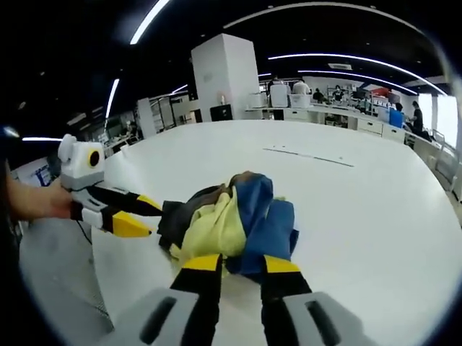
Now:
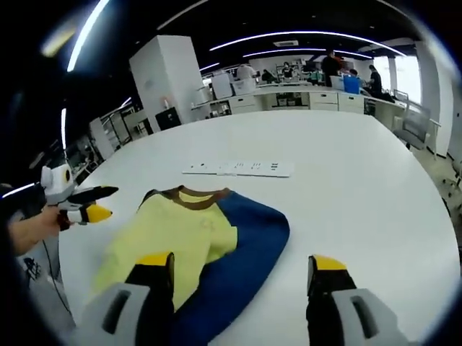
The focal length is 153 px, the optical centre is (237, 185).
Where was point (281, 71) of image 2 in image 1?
[332, 93]
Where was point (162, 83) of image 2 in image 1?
[222, 80]
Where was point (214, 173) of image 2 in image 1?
[293, 153]
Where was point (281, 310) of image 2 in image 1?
[361, 232]
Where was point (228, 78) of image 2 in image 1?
[286, 90]
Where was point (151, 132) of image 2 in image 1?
[200, 123]
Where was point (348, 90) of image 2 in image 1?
[392, 123]
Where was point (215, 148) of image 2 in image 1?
[288, 140]
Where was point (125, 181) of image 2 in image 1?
[193, 147]
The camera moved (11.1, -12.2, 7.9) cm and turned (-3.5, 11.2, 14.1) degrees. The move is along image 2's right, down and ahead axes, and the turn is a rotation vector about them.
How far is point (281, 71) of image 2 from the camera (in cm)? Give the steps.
Match in image 1: (332, 93)
Lens distortion: too large to triangulate
Depth by eye ≈ 416.4 cm
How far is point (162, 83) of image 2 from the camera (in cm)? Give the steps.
Match in image 1: (222, 80)
Lens distortion: too large to triangulate
Depth by eye ≈ 197.6 cm
